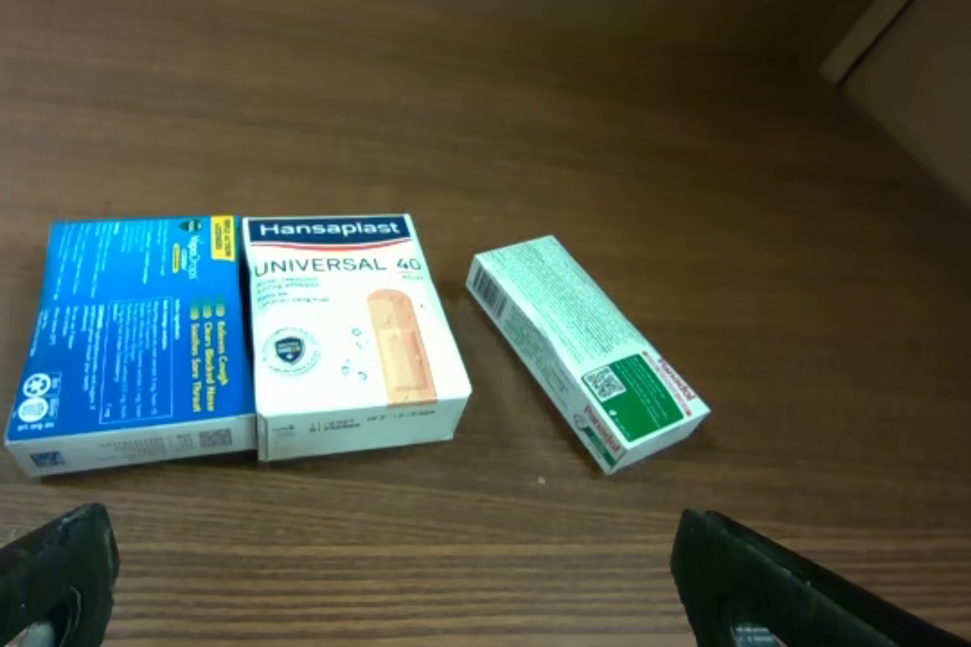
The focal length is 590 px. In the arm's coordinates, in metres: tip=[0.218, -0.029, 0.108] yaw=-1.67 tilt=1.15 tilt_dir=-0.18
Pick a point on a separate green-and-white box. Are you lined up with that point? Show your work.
Separate green-and-white box: pixel (587, 353)
Spot straight below the gripper: below the picture
Gap right in the picture ≈ 0.096 m
Gap up in the picture ≈ 0.123 m
Picture right, in the arm's axes = (cos(yaw), sin(yaw)) = (cos(-1.67), sin(-1.67)) = (-0.099, -0.995)
Picture up, in the arm's axes = (-sin(yaw), cos(yaw)) = (0.995, -0.099)
Move = gap right · picture right + gap up · picture up = 0.096 · (-0.099, -0.995) + 0.123 · (0.995, -0.099) = (0.113, -0.108) m
New position = tip + move = (0.218, -0.029) + (0.113, -0.108) = (0.331, -0.137) m
Length of the move = √(0.113² + (-0.108)²) = 0.156 m
Lined up (within 0.02 m)? 0.156 ≥ 0.02, so no
